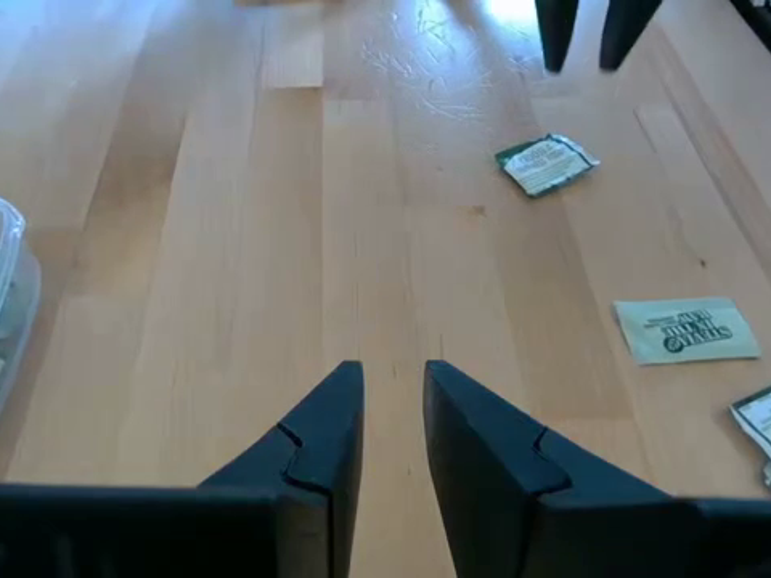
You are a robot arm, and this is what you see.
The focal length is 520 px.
Input: Okay, and how long is the pale green sachet at (680, 329) (cm)?
Output: 6.1
Input: How far does the pale green sachet at (680, 329) lie from the point of view of this shot (cm)?
Output: 25.5
